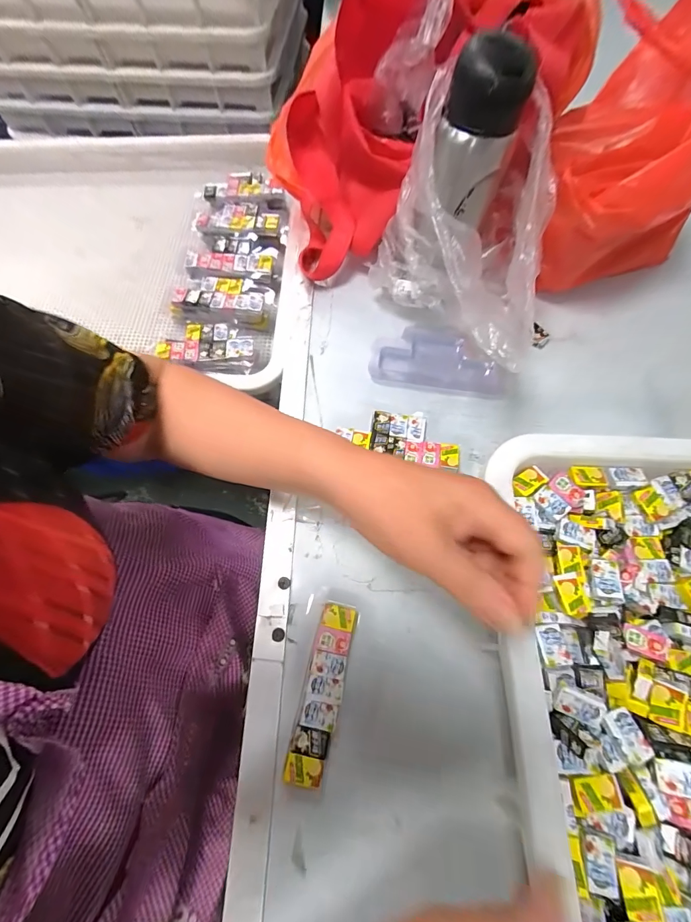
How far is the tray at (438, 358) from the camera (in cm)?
41.6
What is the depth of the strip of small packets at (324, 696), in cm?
28.9
